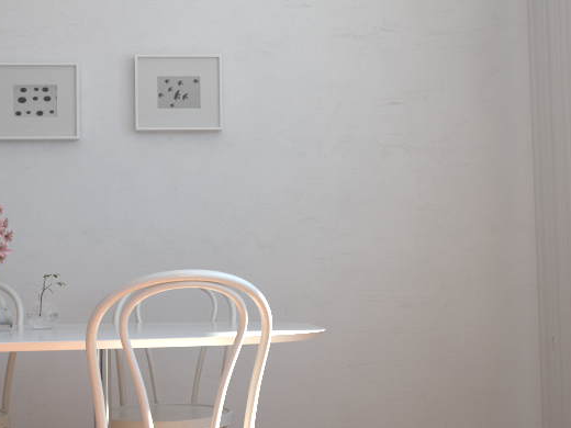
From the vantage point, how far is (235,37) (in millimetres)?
3574

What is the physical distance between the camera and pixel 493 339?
3617 mm

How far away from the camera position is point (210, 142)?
3535 millimetres

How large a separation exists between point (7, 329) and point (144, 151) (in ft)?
3.70

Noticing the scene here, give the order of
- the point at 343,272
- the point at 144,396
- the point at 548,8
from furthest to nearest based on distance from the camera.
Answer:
the point at 343,272
the point at 548,8
the point at 144,396

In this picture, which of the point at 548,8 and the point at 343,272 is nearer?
the point at 548,8

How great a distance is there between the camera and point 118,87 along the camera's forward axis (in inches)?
138

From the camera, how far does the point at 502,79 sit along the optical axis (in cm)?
369

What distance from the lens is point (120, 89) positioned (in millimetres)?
3507

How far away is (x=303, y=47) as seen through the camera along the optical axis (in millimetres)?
3604

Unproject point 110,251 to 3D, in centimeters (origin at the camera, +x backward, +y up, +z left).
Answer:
(-346, -14, 63)

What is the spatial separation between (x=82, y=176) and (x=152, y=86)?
41 cm

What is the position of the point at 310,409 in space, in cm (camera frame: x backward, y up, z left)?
(-351, -71, -9)

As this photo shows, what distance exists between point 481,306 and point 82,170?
1.54 metres

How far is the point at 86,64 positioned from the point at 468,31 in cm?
142

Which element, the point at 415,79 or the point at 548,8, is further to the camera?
the point at 415,79

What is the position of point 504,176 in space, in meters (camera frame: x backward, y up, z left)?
(-3.66, 0.14, -0.81)

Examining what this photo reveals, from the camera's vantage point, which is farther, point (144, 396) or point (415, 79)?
point (415, 79)

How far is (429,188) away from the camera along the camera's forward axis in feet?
11.9

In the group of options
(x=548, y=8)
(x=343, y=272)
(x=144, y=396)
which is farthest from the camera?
(x=343, y=272)

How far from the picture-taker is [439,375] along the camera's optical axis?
11.8 feet

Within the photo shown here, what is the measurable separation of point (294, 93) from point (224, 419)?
134cm

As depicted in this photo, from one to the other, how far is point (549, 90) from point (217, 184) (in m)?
1.19
